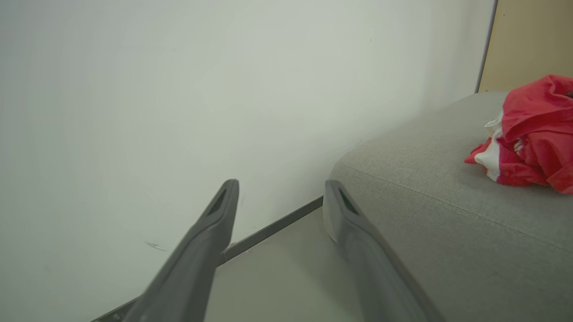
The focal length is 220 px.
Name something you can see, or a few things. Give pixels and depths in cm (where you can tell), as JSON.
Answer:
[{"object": "beige panel", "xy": [532, 40]}, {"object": "dark baseboard", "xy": [268, 230], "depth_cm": 84.5}, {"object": "seat", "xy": [447, 215], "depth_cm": 37.3}]

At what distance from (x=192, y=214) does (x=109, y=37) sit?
0.47m

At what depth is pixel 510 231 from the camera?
311 mm

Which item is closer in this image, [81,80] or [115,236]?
[81,80]

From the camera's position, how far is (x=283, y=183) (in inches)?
32.44

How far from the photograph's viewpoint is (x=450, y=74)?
134.1cm

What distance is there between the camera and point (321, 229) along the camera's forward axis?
86.4 cm

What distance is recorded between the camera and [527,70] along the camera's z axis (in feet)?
4.11

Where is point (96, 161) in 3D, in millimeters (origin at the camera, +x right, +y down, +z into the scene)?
(-434, -21, 480)

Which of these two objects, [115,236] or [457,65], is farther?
[457,65]

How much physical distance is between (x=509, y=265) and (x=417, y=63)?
1.09 meters

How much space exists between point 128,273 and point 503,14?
2.28 meters

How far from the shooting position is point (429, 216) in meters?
0.40

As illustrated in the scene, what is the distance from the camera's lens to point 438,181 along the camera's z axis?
410mm

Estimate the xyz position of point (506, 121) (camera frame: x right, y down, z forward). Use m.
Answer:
(0.362, -0.082, 0.344)

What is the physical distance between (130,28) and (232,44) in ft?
0.75

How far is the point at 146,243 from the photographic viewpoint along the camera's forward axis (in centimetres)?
59.8

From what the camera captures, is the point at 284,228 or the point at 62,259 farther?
the point at 284,228
